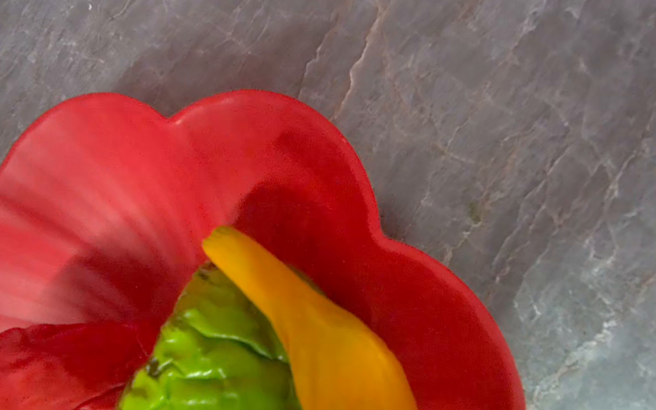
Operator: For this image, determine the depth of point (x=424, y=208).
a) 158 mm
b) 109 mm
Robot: a
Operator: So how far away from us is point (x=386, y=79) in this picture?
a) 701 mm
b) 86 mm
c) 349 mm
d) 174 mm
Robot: d
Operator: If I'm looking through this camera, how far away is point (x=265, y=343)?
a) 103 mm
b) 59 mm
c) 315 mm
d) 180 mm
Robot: a
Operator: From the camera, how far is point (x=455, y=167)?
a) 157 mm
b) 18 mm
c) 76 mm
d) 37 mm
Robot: a
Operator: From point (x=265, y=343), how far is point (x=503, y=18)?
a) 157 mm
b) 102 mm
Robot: a
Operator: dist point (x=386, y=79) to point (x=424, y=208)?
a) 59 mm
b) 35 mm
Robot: a
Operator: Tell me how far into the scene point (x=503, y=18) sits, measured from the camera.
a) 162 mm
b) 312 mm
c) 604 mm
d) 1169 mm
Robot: a
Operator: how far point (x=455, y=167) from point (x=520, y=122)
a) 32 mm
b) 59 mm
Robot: a
